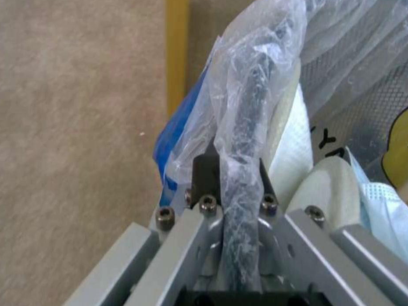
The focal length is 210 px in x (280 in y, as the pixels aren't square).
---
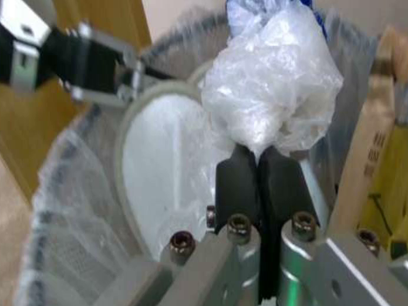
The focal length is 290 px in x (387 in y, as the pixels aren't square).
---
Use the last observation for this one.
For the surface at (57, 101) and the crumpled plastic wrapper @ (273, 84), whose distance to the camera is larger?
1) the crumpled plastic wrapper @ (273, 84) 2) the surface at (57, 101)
2
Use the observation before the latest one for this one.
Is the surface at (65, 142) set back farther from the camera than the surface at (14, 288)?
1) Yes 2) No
1
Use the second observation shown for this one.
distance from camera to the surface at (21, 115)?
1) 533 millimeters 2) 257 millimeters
1
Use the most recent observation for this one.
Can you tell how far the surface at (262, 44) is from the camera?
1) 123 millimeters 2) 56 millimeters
1
